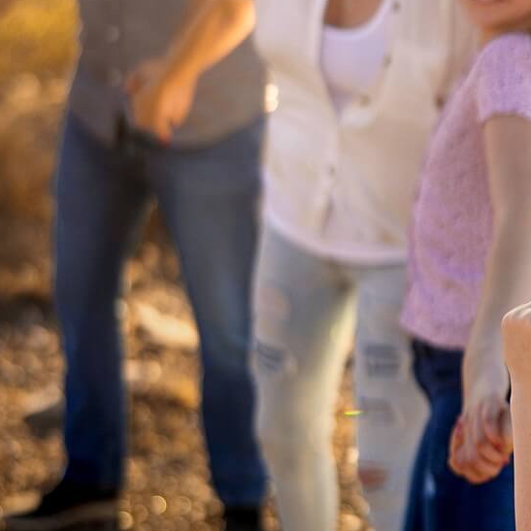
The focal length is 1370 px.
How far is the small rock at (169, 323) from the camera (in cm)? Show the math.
Endpoints: (134, 318), (197, 340)
True size: about 23.6 cm
Size in pixels = sqrt((197 - 134)^2 + (340 - 318)^2) = 67 px
Distance from the camera = focal length * true size / size in pixels = 1370 * 23.6 / 67 = 482.6 cm
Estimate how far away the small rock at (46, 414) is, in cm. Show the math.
Endpoints: (43, 391), (43, 435)
True size: about 12.6 cm
Size in pixels = 435 - 391 = 44 px
Distance from the camera = focal length * true size / size in pixels = 1370 * 12.6 / 44 = 392.3 cm
